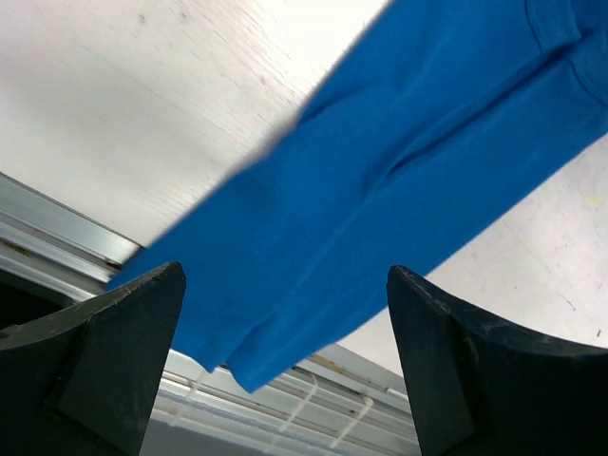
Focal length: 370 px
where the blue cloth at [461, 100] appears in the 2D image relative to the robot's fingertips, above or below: above
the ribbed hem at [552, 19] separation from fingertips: 25 centimeters
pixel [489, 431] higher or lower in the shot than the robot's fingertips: lower
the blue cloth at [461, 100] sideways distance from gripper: 12 centimeters to the right
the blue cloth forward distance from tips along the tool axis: 15 centimeters
